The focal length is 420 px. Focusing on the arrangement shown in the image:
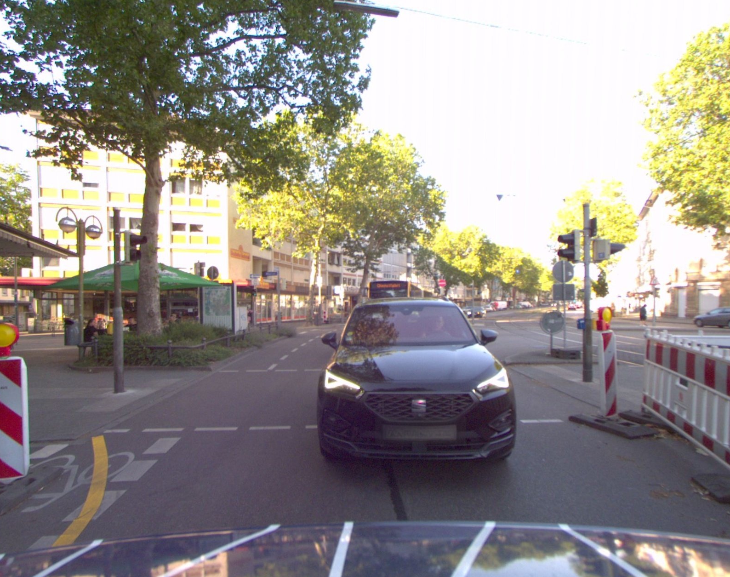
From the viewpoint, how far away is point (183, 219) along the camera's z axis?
102 ft

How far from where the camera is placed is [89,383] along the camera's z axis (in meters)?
9.00

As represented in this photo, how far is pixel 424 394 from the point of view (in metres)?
3.51

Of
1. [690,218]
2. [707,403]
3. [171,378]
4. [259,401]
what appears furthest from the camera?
[690,218]

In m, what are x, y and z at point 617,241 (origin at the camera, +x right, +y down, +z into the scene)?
(30.55, -5.60, 52.71)

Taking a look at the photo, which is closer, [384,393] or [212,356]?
[384,393]

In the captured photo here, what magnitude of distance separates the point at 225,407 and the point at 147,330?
19.8 ft

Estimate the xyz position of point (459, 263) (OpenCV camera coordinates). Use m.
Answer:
(15.98, -4.20, 72.83)

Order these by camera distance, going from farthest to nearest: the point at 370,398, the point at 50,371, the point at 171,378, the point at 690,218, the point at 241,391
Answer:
1. the point at 690,218
2. the point at 50,371
3. the point at 171,378
4. the point at 241,391
5. the point at 370,398

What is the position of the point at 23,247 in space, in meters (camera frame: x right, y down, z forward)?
(-10.22, -1.23, 12.17)

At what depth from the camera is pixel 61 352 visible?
1496 centimetres

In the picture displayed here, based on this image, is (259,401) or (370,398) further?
(259,401)

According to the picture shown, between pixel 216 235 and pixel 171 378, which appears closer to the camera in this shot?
pixel 171 378

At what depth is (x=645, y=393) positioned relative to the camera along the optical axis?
5161mm

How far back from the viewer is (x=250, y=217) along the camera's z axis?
2980cm

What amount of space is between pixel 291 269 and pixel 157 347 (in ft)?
115

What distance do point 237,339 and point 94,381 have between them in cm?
587

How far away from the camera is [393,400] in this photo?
3.36 metres

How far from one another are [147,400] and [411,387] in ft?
19.5

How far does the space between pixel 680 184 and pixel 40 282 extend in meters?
42.8

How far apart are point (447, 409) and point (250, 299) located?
3428 centimetres

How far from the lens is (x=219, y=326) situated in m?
14.4

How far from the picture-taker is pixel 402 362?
14.4ft
